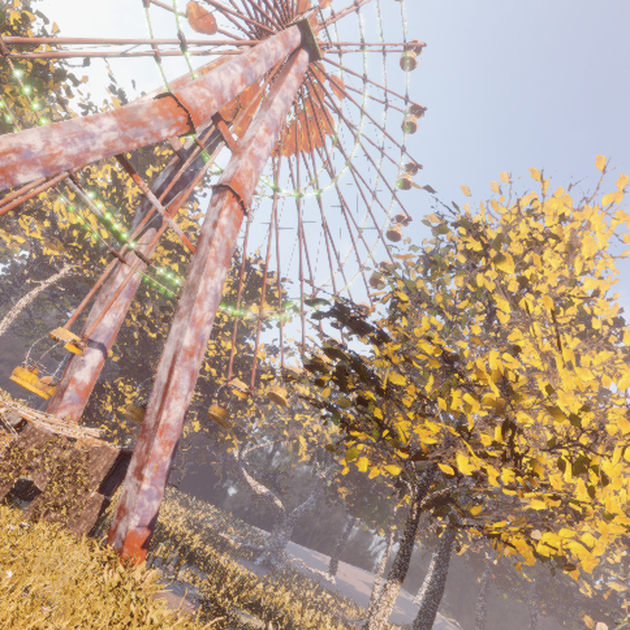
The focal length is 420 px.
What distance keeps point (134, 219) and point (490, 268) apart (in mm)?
18001

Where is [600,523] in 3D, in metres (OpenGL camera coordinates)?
(8.54, -6.28, -12.80)

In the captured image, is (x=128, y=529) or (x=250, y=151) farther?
(x=250, y=151)

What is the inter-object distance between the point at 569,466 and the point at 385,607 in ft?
23.1

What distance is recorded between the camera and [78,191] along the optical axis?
19.2 meters

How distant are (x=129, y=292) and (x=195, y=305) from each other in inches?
262

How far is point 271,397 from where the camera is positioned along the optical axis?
29.3 metres

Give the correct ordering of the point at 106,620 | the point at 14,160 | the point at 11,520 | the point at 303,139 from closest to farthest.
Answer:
1. the point at 106,620
2. the point at 14,160
3. the point at 11,520
4. the point at 303,139

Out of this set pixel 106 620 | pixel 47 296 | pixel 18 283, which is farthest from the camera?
pixel 47 296

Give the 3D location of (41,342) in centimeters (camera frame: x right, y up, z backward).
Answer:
(-5061, -517, -7459)

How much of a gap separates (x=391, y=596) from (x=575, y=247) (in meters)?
14.1

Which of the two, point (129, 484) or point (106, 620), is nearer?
point (106, 620)

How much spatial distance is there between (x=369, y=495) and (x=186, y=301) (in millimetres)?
37145

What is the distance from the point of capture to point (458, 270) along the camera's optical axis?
53.5 ft

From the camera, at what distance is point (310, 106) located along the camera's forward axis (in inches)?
1184

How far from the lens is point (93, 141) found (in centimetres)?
1325

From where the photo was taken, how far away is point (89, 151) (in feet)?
43.5

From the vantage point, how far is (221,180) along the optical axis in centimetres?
1960

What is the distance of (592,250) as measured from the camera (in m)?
14.6

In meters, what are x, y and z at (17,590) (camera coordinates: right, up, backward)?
(-6.92, -6.40, -9.31)

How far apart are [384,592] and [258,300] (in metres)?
40.3

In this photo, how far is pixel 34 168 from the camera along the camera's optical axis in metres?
11.9

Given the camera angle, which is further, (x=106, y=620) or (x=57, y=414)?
(x=57, y=414)
